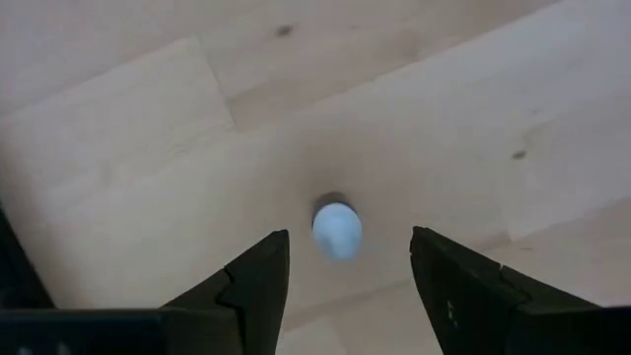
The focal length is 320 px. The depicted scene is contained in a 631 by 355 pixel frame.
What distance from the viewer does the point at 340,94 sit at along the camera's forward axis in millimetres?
137

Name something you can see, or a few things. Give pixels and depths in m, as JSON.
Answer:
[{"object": "lone food coloring bottle", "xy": [336, 230], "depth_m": 0.123}]

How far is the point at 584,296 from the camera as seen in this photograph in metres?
0.15

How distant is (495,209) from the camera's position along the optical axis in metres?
0.14

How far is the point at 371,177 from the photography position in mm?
142

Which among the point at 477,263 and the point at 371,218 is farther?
the point at 371,218

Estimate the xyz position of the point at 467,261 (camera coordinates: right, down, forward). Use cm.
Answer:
(3.6, 2.0, 7.7)

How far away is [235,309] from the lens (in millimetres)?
58

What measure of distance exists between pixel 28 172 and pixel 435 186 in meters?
0.18

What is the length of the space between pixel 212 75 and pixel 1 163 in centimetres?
10.0

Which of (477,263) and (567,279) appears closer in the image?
(477,263)

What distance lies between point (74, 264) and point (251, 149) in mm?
97

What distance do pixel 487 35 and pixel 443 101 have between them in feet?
0.11

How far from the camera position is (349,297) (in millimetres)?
148

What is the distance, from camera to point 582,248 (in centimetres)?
14.7

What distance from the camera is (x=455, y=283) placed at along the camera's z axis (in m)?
0.08

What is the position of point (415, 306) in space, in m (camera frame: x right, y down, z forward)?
(0.046, 0.059, 0.150)
